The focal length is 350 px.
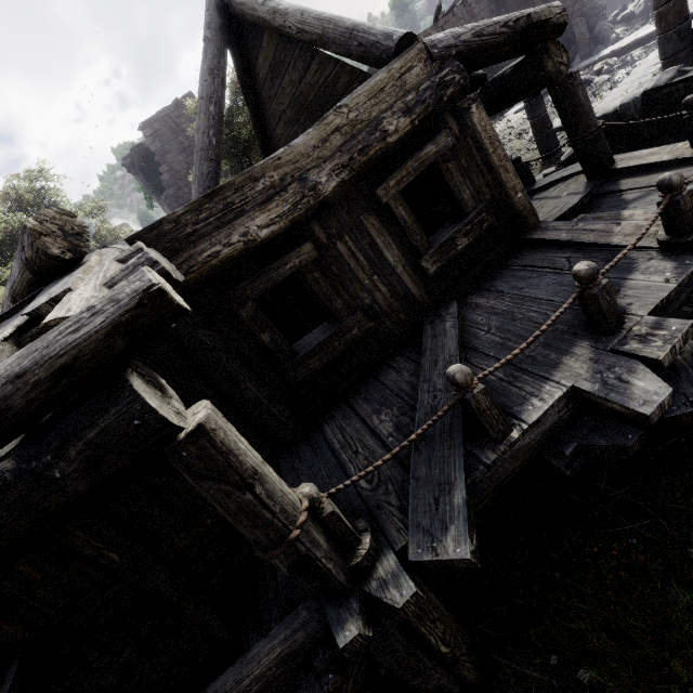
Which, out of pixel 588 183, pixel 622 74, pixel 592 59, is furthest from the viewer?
pixel 592 59

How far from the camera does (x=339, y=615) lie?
2.57 meters

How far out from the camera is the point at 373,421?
4.13 metres

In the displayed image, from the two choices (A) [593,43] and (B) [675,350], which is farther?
(A) [593,43]

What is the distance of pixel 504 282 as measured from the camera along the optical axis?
195 inches

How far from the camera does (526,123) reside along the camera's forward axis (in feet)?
52.0

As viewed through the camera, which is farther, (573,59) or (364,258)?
(573,59)

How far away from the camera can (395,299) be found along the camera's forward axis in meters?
4.91

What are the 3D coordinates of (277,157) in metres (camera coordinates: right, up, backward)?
(-0.80, 2.19, -4.02)

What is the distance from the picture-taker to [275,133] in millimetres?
9344

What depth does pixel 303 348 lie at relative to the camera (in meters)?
4.70

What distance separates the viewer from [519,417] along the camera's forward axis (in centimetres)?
311

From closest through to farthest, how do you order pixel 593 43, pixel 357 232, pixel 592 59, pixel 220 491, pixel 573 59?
pixel 220 491 → pixel 357 232 → pixel 592 59 → pixel 593 43 → pixel 573 59

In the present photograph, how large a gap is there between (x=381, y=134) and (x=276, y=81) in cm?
478

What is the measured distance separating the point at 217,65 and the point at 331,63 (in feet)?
8.05

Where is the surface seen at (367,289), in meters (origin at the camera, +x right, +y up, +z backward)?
(0.29, 0.78, -4.78)

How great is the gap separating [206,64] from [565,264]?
705 cm

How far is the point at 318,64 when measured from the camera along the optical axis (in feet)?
19.0

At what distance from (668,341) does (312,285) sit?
11.8 ft

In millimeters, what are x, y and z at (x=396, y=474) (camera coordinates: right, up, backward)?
(483, -1231, -3324)

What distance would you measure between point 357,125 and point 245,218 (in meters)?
1.81

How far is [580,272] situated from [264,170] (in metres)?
3.44

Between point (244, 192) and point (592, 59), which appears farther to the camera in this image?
point (592, 59)
